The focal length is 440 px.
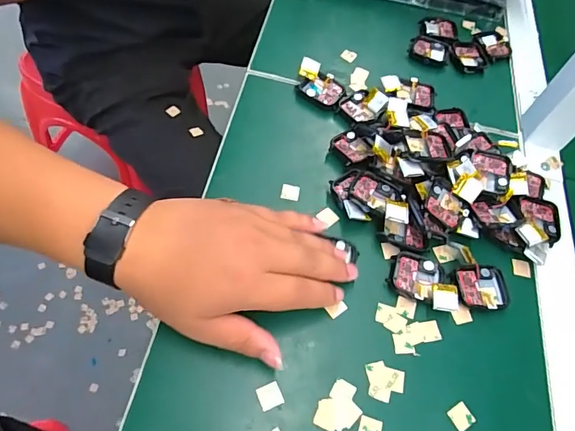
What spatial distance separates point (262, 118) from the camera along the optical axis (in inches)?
17.27

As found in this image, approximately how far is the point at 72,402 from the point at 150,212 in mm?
834

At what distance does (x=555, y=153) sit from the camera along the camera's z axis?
45.0 centimetres

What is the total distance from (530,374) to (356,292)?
145 mm

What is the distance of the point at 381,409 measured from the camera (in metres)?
0.310

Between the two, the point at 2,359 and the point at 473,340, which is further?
the point at 2,359

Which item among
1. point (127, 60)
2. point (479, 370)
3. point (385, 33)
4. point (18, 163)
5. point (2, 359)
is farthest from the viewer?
point (2, 359)

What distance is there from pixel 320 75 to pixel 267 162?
12.1 cm

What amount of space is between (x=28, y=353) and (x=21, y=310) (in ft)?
0.328

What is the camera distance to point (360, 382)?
31.9cm

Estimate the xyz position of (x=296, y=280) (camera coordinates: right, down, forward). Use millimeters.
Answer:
(6, 45, 305)

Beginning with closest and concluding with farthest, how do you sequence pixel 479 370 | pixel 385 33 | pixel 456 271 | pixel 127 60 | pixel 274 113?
pixel 479 370
pixel 456 271
pixel 274 113
pixel 385 33
pixel 127 60

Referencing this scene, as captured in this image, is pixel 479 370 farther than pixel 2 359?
No

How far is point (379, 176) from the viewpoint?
39.2cm

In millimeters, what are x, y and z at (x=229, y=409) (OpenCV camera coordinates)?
(-39, 131, 300)

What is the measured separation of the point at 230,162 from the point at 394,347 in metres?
0.210

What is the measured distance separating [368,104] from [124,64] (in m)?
0.392

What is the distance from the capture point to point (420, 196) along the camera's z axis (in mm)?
380

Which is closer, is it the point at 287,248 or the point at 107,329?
the point at 287,248

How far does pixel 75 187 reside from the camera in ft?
0.967

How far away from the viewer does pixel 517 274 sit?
0.381m

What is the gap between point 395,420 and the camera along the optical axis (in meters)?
0.308

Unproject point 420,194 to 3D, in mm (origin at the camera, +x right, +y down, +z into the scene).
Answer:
(116, -18, 380)
